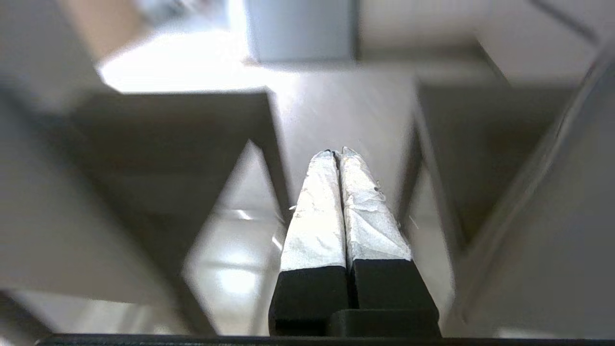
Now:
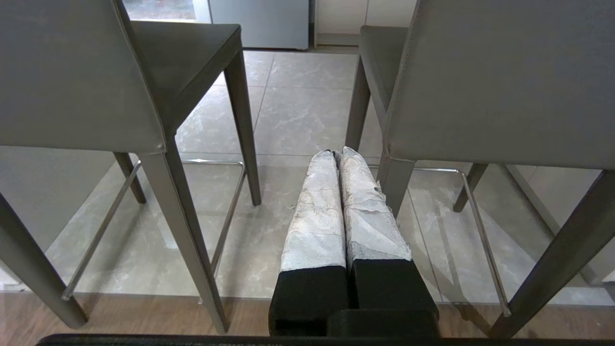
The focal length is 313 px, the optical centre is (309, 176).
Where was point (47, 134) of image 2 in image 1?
[44, 284]
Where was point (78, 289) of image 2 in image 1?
out of view
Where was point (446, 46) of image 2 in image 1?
[578, 239]
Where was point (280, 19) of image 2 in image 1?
[324, 37]
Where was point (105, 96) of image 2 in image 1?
[95, 265]
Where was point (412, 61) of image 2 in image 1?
[514, 247]
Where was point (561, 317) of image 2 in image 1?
out of view
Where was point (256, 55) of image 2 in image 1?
[297, 79]
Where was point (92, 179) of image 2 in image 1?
hidden
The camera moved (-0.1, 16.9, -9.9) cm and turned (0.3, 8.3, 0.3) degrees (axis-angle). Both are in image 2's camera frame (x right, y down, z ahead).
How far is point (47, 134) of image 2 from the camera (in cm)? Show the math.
Match in image 1: (44, 284)
Lens distortion: small
With the camera's turn undone = (44, 284) rotated by (-0.3, -8.3, -0.3) degrees = (-45, 304)
Parallax in y = 304 - 134 = 170 px
Pixels from centre = 304 - 176 = 128 px
Depth = (focal length × move down - pixels from centre × move ahead) / parallax = (313 × 16.9 - 128 × (-9.9)) / 170 = (5289.7 - (-1267.2)) / 170 = 6556.9 / 170 = 38.6 cm
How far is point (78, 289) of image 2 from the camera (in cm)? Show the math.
Match in image 1: out of view, so can't triangulate
Depth by eye ≈ 82.1 cm
